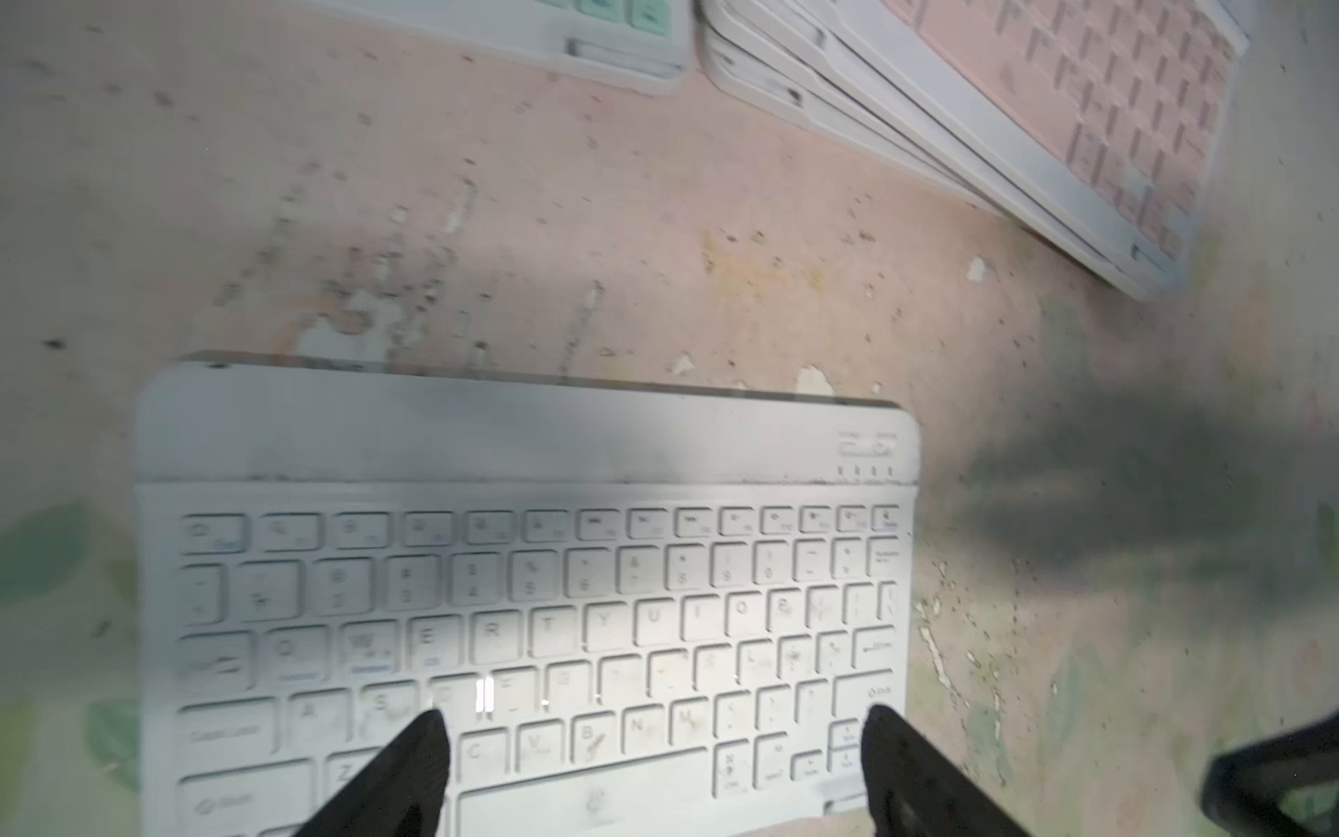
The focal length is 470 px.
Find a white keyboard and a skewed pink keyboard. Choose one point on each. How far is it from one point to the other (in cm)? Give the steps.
White keyboard: pixel (653, 643), depth ≈ 16.1 cm
Skewed pink keyboard: pixel (1104, 74), depth ≈ 18.7 cm
Offset across the image ≈ 27.0 cm
Depth offset = 18.7 - 16.1 = 2.6 cm
Total distance = sqrt(offset across the image^2 + depth offset^2) = sqrt(27.0^2 + 2.6^2) = 27.1 cm
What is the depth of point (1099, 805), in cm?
24.3
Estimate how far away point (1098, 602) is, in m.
0.236
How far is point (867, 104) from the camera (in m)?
0.165
